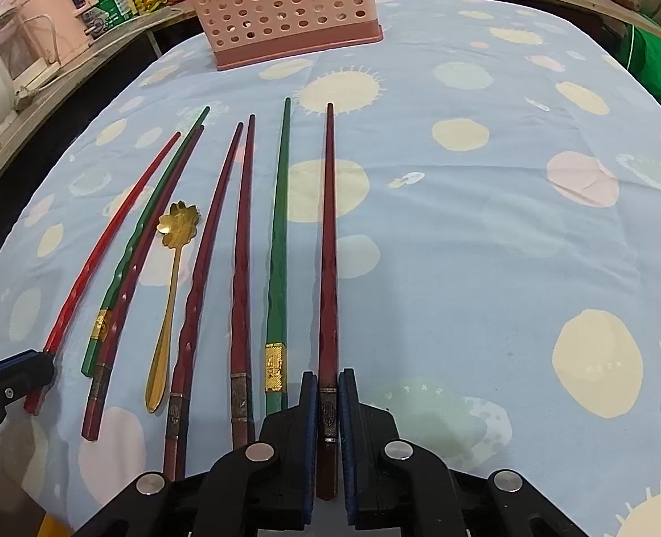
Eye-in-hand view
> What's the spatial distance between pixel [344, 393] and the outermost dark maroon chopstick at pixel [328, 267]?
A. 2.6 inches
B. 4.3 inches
A
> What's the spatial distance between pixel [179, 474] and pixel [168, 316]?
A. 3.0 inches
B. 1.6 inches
A
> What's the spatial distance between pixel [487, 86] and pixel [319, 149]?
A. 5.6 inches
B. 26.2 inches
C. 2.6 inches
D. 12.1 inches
A
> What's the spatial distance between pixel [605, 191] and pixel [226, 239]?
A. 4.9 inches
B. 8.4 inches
B
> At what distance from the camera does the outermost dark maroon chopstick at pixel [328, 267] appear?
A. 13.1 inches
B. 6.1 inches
B
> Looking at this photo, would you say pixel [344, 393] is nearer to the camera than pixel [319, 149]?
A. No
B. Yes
B
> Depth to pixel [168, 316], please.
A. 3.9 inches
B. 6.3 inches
B
